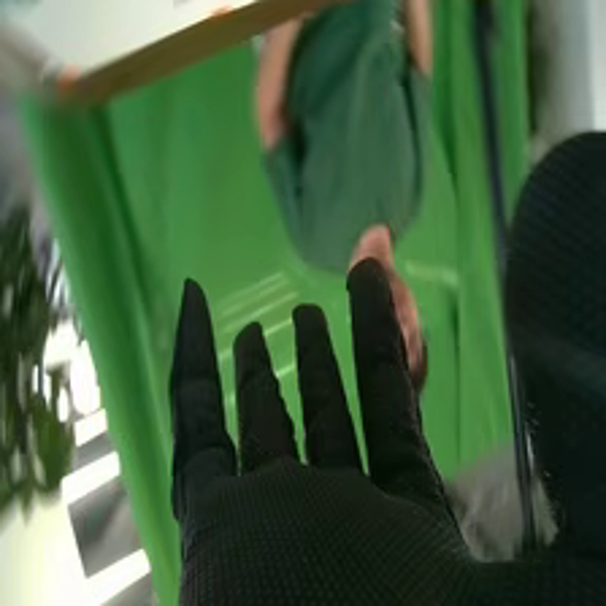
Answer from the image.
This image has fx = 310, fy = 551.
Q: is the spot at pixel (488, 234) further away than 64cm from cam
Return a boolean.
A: true
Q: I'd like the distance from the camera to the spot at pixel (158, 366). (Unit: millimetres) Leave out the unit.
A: 1191
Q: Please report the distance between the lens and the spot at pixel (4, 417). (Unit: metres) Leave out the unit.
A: 2.071
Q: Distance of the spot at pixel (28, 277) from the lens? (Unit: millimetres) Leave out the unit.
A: 2070
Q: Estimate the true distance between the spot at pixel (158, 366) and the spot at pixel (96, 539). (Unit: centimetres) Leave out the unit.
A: 229.1
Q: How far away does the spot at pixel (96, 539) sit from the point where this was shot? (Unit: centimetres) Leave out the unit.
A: 273.3
